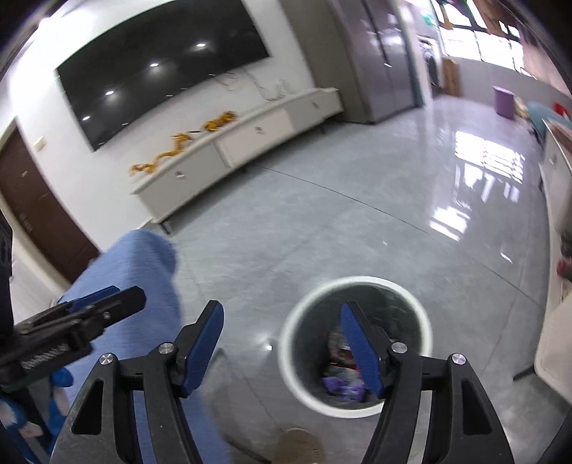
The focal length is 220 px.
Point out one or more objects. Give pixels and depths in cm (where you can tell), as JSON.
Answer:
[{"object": "low white cabinet", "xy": [250, 139], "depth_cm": 144.5}, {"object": "dark screen", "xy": [161, 68]}]

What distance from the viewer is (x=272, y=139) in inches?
60.29

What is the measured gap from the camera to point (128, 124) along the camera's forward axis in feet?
3.512

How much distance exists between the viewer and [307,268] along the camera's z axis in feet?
2.660

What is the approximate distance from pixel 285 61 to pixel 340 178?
1.391 metres

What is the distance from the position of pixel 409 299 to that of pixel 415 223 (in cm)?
57.2

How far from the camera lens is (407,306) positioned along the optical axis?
13.07 inches

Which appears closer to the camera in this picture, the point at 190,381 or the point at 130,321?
the point at 190,381

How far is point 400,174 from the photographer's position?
1.015 meters

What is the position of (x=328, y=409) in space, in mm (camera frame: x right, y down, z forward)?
(67, 235, 252)

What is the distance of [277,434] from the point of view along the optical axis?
432 millimetres

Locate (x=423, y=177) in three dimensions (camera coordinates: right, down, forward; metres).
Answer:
(0.740, -0.376, 0.943)

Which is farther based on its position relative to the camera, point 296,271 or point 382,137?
point 382,137

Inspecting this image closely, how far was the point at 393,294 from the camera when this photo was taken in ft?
1.167

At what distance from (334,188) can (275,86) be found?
4.156 feet

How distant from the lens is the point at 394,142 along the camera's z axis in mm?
1291

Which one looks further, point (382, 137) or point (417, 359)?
point (382, 137)

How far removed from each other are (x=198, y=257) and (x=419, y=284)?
39.75 inches
